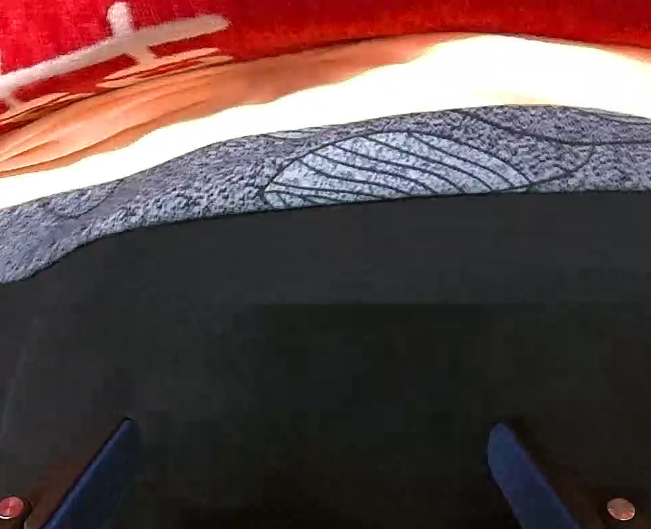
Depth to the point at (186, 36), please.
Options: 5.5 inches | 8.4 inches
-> 5.5 inches
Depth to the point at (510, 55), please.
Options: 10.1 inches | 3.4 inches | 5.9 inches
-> 5.9 inches
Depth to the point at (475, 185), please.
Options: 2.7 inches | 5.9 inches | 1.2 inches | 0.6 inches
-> 5.9 inches
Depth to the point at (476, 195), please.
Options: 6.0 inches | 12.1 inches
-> 6.0 inches
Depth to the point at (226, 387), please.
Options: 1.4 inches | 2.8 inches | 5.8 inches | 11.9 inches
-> 5.8 inches
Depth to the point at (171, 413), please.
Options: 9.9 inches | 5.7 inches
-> 5.7 inches
